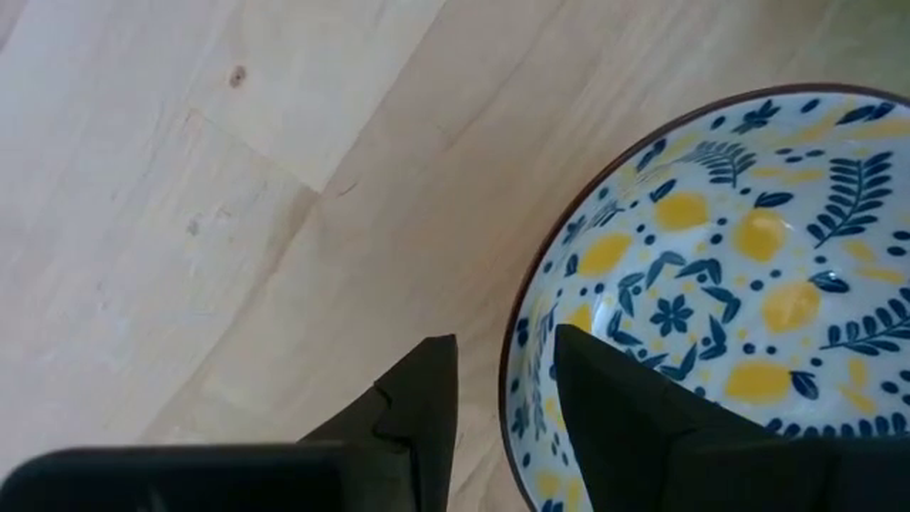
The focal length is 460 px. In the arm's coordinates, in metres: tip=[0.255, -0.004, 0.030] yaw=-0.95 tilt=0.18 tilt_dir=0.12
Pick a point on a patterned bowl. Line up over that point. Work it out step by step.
Patterned bowl: at (721, 260)
Where the gripper would land: (477, 293)
Gap right in the image ≈ 0.067 m
Gap up in the image ≈ 0.014 m
Image right, in the arm's axes = (cos(yaw), sin(yaw)) = (cos(-0.95), sin(-0.95)) = (0.582, -0.813)
Image up, in the arm's axes = (-sin(yaw), cos(yaw)) = (0.813, 0.582)
Move = gap right × image right + gap up × image up = 0.067 × (0.582, -0.813) + 0.014 × (0.813, 0.582) = (0.050, -0.046) m
Target = tip + move = (0.255, -0.004) + (0.050, -0.046) = (0.305, -0.050) m
Length of the move = √(0.050² + (-0.046)²) = 0.068 m
Lined up already (within 0.02 m)? 0.068 ≥ 0.02, so no
